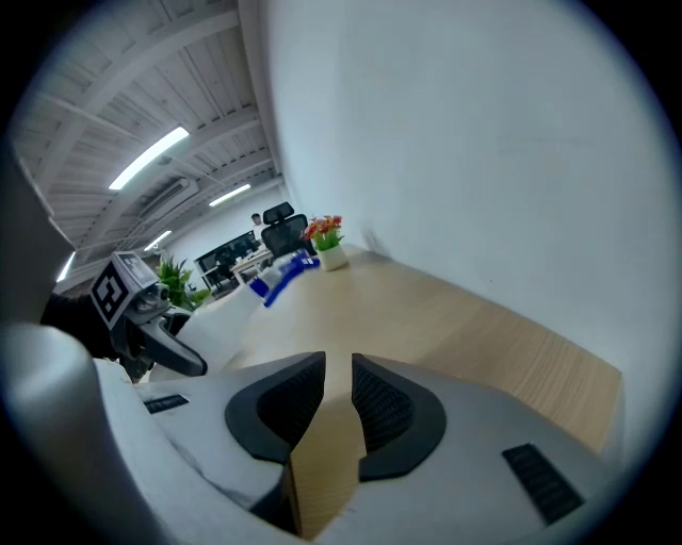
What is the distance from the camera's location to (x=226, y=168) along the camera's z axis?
14.015 ft
